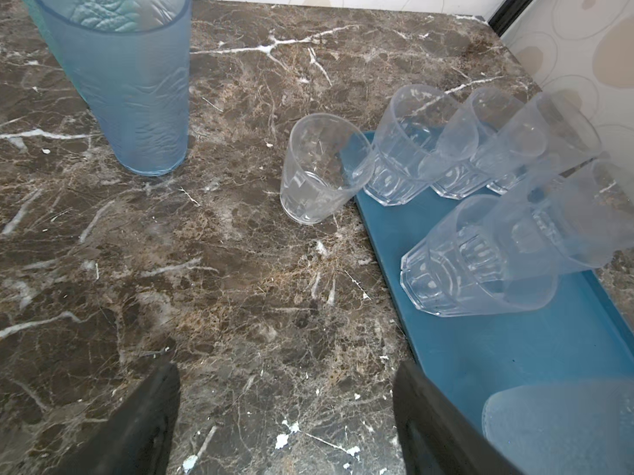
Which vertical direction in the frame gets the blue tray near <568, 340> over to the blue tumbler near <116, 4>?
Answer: Up
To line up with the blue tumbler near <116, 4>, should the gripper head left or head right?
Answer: Left
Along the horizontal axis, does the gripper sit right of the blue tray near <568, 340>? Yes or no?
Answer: No
